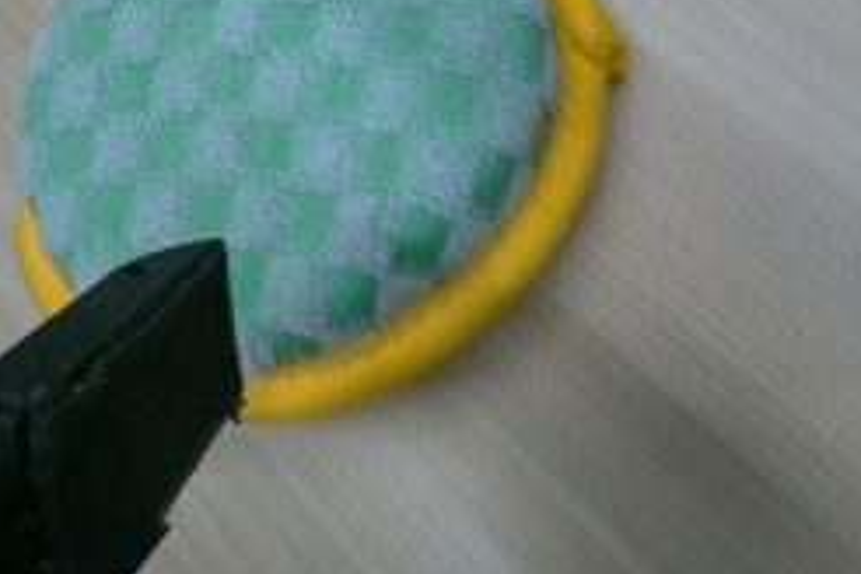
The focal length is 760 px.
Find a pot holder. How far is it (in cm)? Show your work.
Position in the image: (299, 103)
Opposite edges: (19, 158), (608, 101)
Span in pixels = √((608 − 19)² + (158 − 101)²) = 592 px
True span ≈ 11.3 cm
Depth = focal length × true span / span in pixels = 760 × 11.3 / 592 = 14.5 cm
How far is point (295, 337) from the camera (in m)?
0.128
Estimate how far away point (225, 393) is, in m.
0.089
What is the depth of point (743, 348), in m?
0.142
